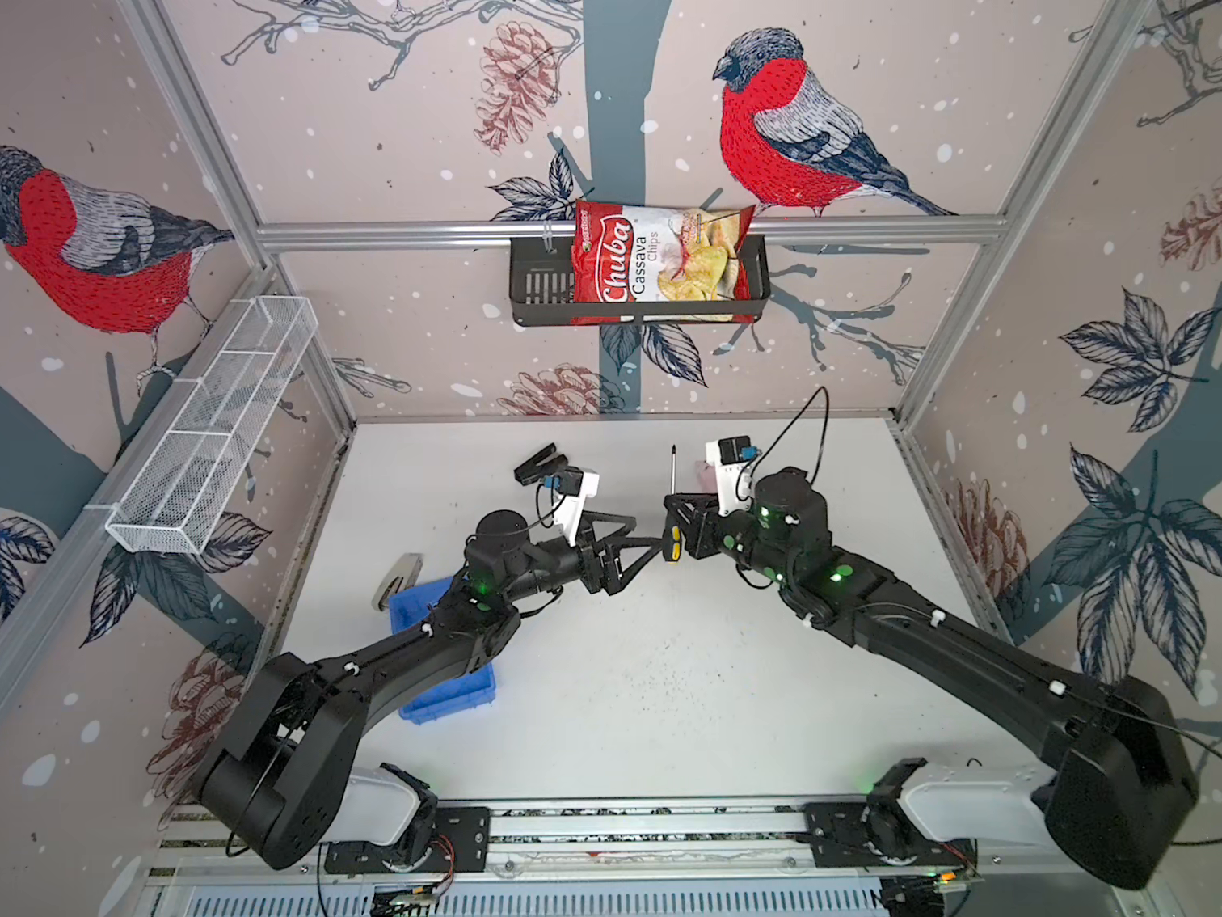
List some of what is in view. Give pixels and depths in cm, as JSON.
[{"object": "aluminium front rail", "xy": [775, 841], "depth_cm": 75.9}, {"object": "red cassava chips bag", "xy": [622, 254], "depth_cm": 89.3}]
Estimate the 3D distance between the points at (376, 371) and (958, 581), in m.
1.146
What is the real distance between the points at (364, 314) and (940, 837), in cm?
113.6
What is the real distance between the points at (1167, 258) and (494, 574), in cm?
85.1
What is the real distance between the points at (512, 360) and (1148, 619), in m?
1.040
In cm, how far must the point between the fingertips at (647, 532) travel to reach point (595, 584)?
10.7
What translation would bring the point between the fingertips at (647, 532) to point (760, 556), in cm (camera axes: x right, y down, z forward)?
11.6, 1.6, -10.1
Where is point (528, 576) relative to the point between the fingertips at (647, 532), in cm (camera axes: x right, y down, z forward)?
-14.4, 4.5, -6.6
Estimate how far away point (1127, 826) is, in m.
0.401
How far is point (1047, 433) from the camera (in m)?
0.880
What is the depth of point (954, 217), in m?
0.950
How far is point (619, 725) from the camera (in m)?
0.853
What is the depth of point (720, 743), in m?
0.837
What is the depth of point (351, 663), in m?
0.498
